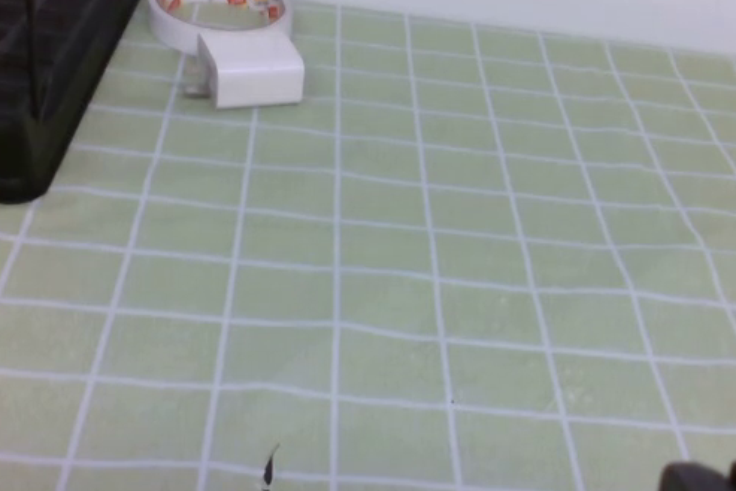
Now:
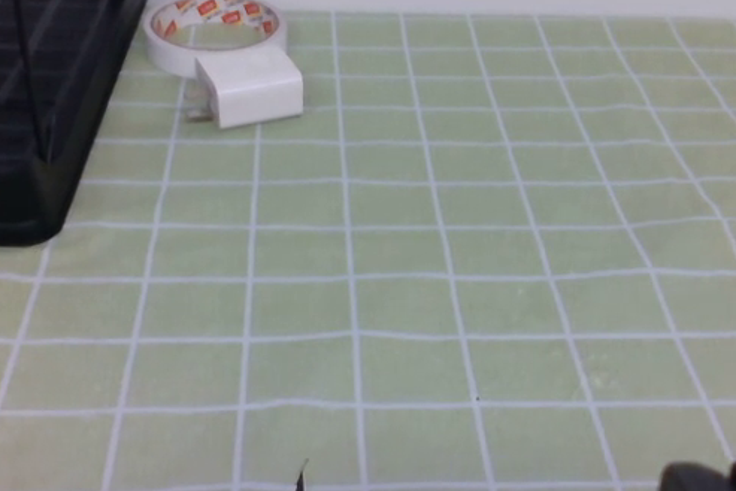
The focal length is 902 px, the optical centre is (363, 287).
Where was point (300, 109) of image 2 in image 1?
[299, 97]
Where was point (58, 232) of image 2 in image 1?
[44, 193]
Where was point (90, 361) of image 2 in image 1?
[66, 326]
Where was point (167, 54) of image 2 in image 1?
[170, 28]
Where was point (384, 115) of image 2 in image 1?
[382, 113]
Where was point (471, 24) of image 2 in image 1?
[474, 33]
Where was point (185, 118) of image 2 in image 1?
[182, 93]
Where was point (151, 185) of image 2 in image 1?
[142, 157]
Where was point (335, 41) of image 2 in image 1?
[339, 34]
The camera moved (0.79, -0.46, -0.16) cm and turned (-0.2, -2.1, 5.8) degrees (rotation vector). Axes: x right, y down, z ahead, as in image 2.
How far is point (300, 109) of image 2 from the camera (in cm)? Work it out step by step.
In image 1: (299, 97)
Lens distortion: small
Without the rotation = (299, 97) rotated by (0.2, 2.1, -5.8) degrees = (313, 100)
Shift in x = 313 − 300 = 13 px
Pixels from centre = 313 − 363 = -50 px
Depth = (focal length × move right − pixels from centre × move ahead) / shift = (902 × 0.79 − (-50) × (-0.16)) / 13 = (712.58 − 8) / 13 = 704.58 / 13 = 54.2 cm
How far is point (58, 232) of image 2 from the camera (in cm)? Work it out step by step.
In image 1: (44, 193)
Lens distortion: small
Without the rotation = (44, 193) rotated by (0.2, 2.1, -5.8) degrees = (73, 222)
Shift in x = 73 − 58 = 15 px
Pixels from centre = 73 − 363 = -290 px
Depth = (focal length × move right − pixels from centre × move ahead) / shift = (902 × 0.79 − (-290) × (-0.16)) / 15 = (712.58 − 46.4) / 15 = 666.18 / 15 = 44.4 cm
